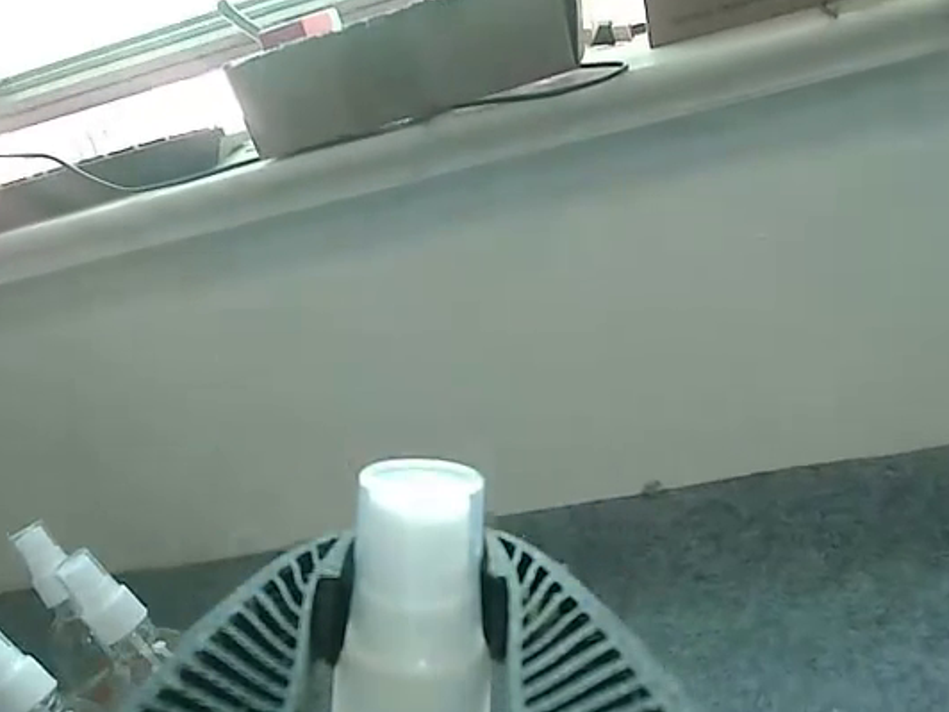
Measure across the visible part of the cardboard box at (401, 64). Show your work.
Real size ≈ 18.1 cm
Edges: (245, 117), (579, 6)
Size in the image = √((579 − 245)² + (117 − 6)²) = 352 px
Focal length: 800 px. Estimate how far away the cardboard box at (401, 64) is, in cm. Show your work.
Distance from the camera = focal length × real size / size in the image = 800 × 18.1 / 352 = 41.1 cm
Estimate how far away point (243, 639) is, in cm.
10.0
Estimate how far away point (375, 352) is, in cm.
50.7
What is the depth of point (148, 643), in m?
0.36
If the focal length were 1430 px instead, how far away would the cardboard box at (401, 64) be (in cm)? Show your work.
Distance from the camera = focal length × real size / size in the image = 1430 × 18.1 / 352 = 73.5 cm
